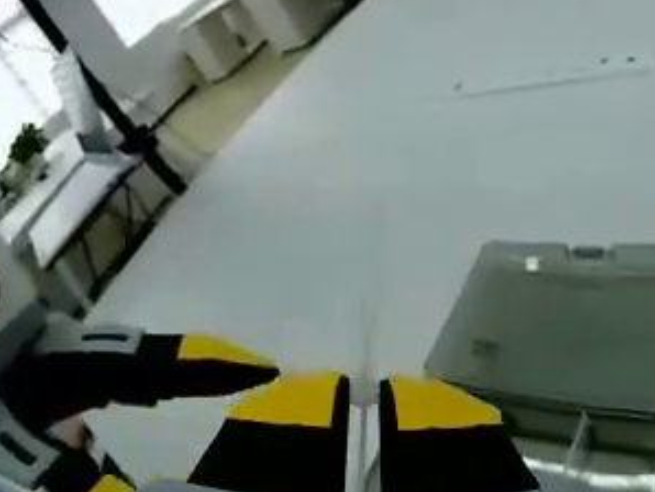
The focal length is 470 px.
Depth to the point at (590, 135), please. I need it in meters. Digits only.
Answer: 0.380
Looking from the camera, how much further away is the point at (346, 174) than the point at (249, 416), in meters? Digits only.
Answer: 0.481
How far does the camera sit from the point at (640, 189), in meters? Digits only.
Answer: 0.310
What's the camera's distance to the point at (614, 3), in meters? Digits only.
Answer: 0.491
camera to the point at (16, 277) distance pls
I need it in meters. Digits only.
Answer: 0.187
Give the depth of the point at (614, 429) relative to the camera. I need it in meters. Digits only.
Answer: 0.200
